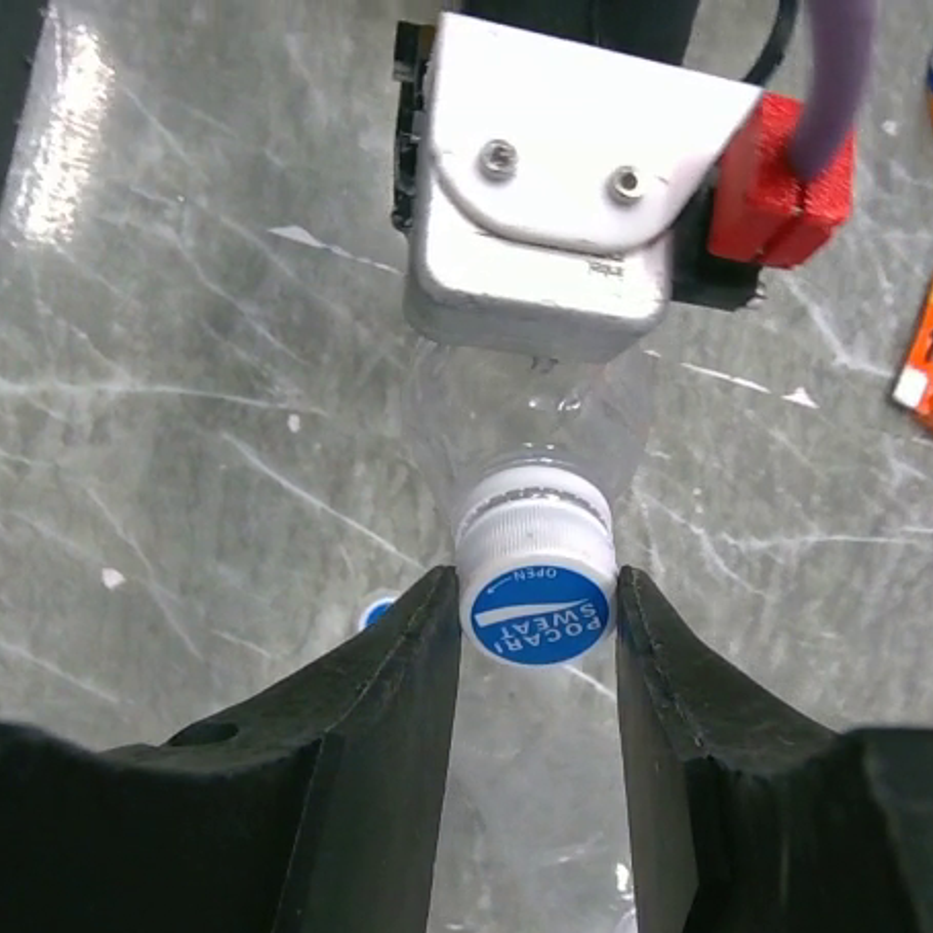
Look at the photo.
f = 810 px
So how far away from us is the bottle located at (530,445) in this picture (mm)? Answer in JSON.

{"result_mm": 162}

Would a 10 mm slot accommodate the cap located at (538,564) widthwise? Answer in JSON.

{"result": false}

